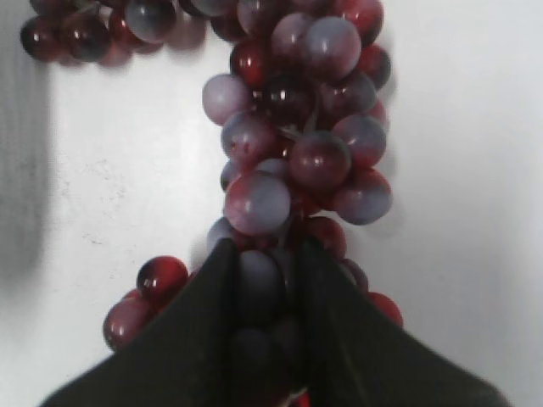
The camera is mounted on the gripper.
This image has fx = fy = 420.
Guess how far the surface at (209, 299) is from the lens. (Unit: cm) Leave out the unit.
8.6
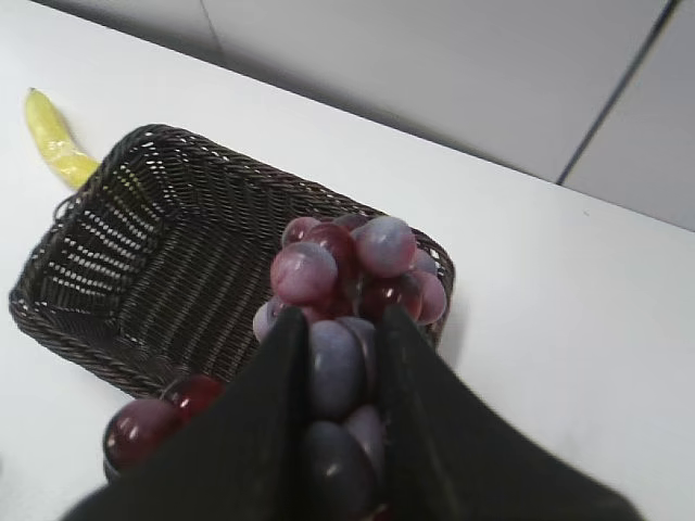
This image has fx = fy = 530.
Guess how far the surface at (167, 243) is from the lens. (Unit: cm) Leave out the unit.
50.7
